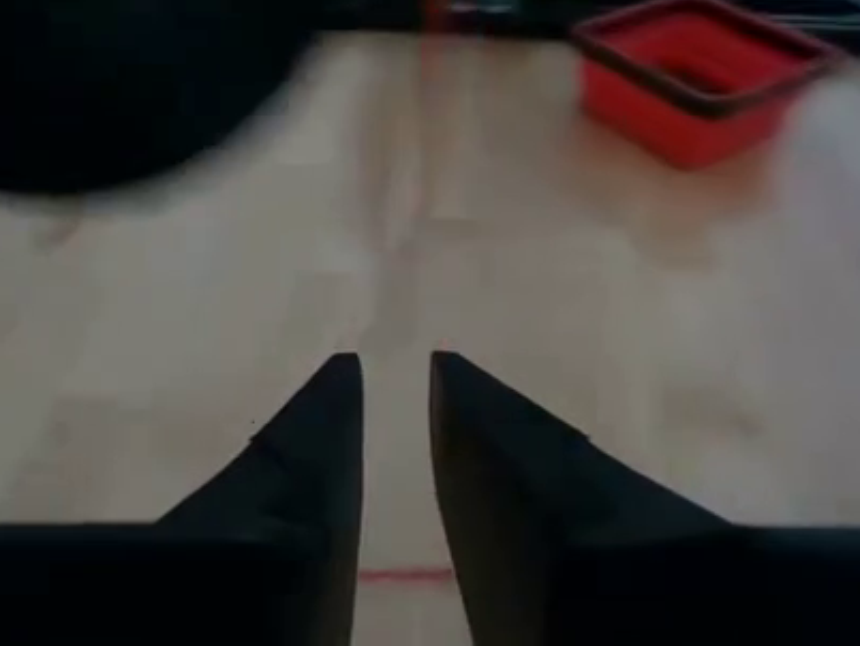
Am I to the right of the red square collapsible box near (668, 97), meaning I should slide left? no
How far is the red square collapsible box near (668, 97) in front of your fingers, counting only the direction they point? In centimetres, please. 30.8
